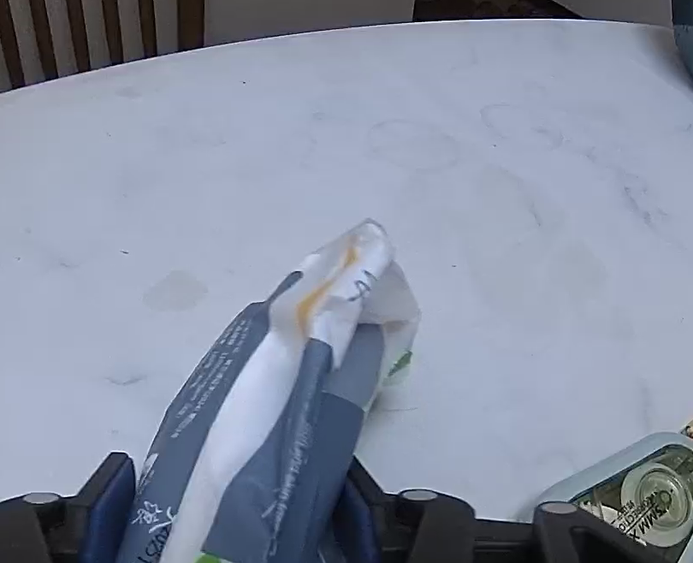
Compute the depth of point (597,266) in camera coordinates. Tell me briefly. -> Roughly 25.8 cm.
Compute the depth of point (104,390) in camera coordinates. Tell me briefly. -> 18.4 cm.
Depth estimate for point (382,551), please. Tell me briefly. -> 9.7 cm from the camera.
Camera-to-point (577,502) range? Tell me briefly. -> Looks like 16.4 cm.
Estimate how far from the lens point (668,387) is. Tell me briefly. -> It's roughly 21.7 cm from the lens.
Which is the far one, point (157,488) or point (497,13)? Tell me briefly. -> Point (497,13) is deeper.
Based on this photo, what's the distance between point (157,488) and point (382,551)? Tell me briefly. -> Estimated: 4.2 cm.
